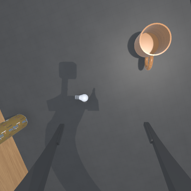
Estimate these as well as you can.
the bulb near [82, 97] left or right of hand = Left.
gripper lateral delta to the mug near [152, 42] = Right: 5.8 inches.
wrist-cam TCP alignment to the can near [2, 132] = Left: 11.1 inches, down: 8.3 inches.
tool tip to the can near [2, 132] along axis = 7.0 inches.
